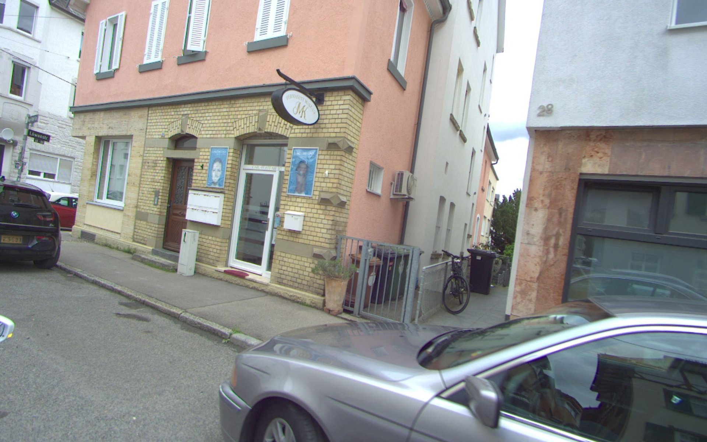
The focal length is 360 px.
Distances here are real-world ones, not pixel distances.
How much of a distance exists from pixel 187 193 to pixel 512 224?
98.2 feet

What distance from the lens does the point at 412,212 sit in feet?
31.3

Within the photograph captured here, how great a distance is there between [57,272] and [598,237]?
912 centimetres

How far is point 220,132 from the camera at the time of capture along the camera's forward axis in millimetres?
8018

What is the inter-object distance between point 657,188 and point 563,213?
1001 millimetres

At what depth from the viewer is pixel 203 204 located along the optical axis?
8040 millimetres

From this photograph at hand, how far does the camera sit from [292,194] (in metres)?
6.82

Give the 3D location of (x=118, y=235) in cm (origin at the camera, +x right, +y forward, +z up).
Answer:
(-657, 1010, -14)

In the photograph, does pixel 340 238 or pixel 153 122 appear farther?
pixel 153 122

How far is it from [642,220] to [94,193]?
44.4 feet

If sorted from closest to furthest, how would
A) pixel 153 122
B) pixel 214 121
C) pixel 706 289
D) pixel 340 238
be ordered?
1. pixel 706 289
2. pixel 340 238
3. pixel 214 121
4. pixel 153 122

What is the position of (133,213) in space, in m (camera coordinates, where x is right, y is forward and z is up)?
(-5.95, 9.75, 0.45)

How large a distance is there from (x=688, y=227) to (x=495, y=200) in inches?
1242

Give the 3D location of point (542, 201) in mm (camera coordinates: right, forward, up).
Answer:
(2352, 4572, 355)

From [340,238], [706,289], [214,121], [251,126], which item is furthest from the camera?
[214,121]

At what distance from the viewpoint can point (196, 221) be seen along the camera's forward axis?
8.14 meters

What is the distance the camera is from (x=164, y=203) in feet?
30.1

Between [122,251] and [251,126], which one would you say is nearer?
[251,126]

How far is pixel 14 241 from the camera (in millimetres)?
5906

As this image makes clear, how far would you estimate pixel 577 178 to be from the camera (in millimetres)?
4391

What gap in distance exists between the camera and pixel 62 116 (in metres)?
21.0

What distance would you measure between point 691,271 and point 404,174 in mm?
5270

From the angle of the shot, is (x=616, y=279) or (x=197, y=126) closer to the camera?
(x=616, y=279)
